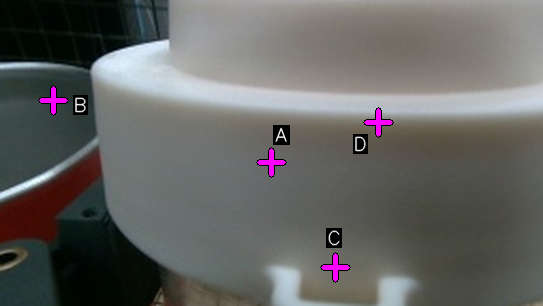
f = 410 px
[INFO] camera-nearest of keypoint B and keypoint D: Keypoint D.
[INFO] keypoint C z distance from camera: 4.7 cm.
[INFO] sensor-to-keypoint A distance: 4.5 cm.
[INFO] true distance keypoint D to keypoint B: 14.1 cm.
